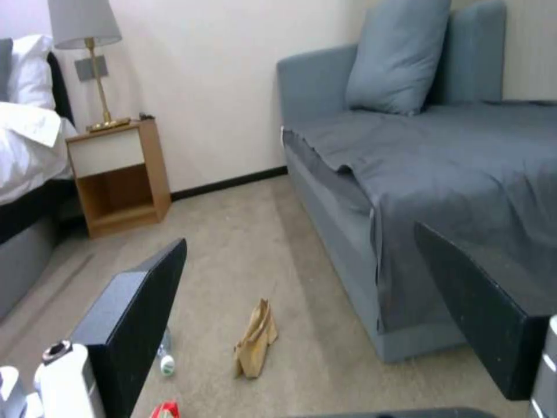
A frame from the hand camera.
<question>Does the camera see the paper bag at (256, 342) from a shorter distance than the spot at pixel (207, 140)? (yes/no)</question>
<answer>Yes.</answer>
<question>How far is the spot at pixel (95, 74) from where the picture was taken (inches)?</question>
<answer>The depth is 63.8 inches.</answer>
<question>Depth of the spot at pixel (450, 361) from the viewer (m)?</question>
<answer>The spot at pixel (450, 361) sits about 0.614 metres away.</answer>
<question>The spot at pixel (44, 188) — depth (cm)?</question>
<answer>It's about 139.4 centimetres away.</answer>
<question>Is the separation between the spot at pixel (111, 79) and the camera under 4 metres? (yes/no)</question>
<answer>Yes.</answer>
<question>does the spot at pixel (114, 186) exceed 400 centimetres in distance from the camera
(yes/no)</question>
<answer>No.</answer>
